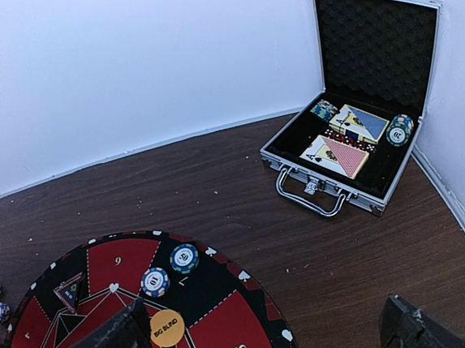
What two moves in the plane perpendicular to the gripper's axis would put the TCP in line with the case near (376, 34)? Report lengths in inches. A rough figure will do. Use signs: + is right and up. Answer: [7, 5]
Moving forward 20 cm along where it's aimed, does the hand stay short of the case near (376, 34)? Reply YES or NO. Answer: YES.
